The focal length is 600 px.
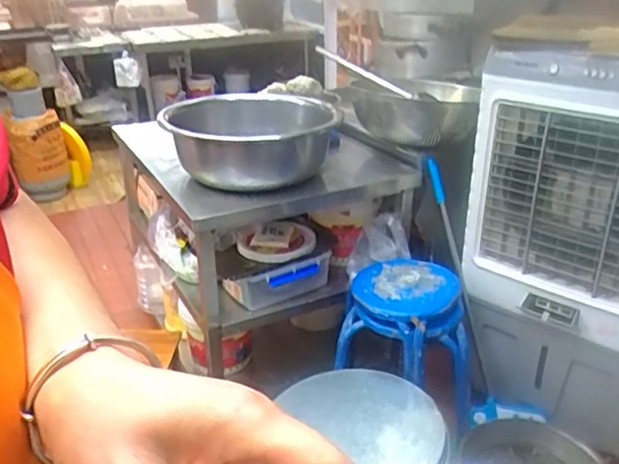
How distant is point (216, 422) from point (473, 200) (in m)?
1.551

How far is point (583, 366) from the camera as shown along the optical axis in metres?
1.715

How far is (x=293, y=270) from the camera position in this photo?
1.678 m

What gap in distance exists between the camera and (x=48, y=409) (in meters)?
0.240

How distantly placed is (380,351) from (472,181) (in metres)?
0.525

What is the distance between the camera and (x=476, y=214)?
67.28 inches

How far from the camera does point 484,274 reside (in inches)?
69.02

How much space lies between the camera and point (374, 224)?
1.854m

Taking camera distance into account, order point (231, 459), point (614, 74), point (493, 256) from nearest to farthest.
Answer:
point (231, 459) < point (614, 74) < point (493, 256)

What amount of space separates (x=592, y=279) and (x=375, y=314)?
1.939ft

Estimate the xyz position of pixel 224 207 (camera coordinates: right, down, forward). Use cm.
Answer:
(-22.6, -6.5, 160.2)

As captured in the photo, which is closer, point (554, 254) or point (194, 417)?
point (194, 417)

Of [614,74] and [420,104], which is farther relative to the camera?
[420,104]

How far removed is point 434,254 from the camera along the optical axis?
1.865m

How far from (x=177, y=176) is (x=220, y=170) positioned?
188 mm

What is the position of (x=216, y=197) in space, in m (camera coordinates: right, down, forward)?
(-0.249, -0.094, 1.609)

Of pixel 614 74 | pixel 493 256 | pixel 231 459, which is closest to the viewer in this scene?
pixel 231 459

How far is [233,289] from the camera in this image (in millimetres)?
1671

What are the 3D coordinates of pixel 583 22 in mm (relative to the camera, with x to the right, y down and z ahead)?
(685, -525, 1500)

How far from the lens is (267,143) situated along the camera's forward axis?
61.80 inches

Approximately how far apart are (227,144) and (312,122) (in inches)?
11.92

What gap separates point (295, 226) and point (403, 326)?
1.600 ft
